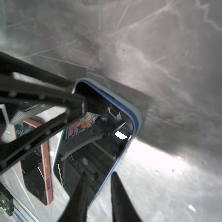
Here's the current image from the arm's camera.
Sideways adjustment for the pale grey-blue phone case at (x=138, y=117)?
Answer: right: 3.5 cm
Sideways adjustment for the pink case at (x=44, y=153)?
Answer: left: 7.9 cm
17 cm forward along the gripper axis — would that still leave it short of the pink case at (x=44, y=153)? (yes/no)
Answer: no
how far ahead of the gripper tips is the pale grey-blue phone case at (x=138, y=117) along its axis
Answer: 2.8 cm
